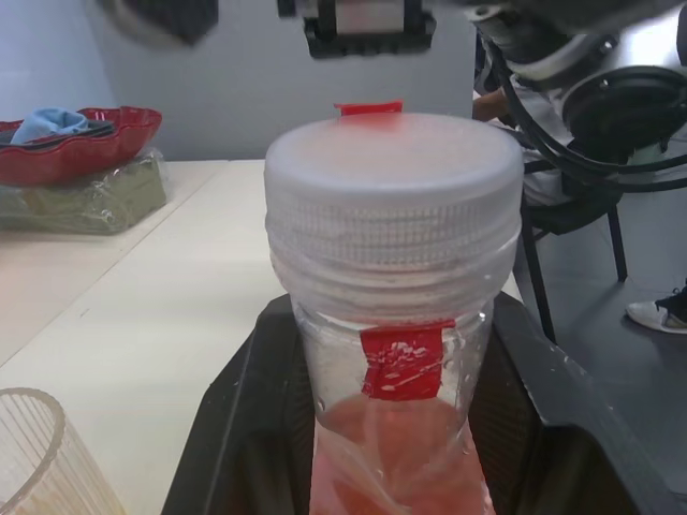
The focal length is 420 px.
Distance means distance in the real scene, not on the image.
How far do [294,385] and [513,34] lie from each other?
23.6cm

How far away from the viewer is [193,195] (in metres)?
0.59

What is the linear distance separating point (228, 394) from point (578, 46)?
0.854 feet

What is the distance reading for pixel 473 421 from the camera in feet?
0.24

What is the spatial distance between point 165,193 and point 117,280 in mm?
183

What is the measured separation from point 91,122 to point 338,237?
23.47 inches

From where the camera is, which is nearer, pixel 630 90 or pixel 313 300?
pixel 313 300

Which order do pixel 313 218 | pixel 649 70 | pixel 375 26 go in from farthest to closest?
pixel 649 70 → pixel 375 26 → pixel 313 218

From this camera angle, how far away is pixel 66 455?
5.52 inches

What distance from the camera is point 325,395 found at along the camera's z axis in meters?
0.07

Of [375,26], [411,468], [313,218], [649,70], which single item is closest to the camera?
[313,218]

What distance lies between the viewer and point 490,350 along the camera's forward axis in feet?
0.22

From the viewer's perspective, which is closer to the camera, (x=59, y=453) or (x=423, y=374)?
(x=423, y=374)

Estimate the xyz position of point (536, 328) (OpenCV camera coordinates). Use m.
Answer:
(0.031, 0.011, 0.067)

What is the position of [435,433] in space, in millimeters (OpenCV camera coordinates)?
(16, 30, 71)

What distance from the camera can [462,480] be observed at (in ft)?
0.26

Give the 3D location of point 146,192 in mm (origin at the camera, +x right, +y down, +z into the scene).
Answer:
(-241, -79, 518)

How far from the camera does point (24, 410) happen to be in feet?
0.52

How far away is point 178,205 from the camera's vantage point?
0.56 metres

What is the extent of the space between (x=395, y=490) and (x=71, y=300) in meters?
0.39

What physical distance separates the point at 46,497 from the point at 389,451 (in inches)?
4.90

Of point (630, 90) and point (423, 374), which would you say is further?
point (630, 90)

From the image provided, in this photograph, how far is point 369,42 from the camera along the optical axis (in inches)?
4.99
